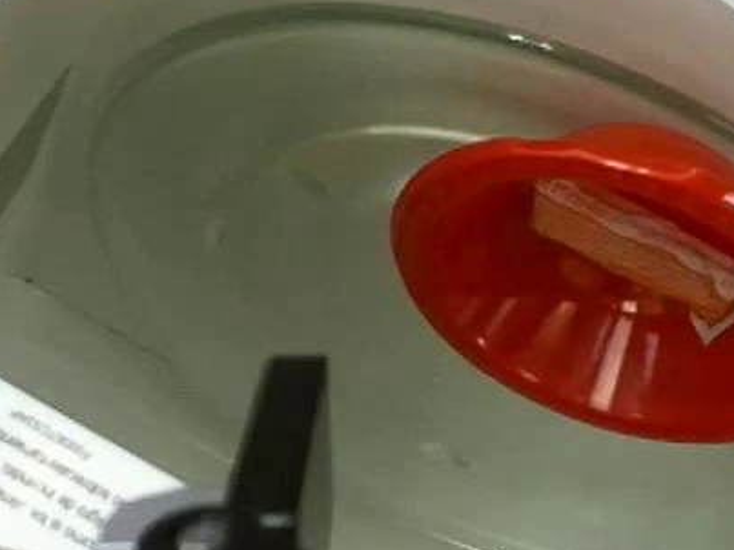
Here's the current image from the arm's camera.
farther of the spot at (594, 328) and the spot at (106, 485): the spot at (594, 328)
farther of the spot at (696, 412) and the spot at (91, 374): the spot at (91, 374)
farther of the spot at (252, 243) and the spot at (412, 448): the spot at (412, 448)
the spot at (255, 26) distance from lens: 46 cm
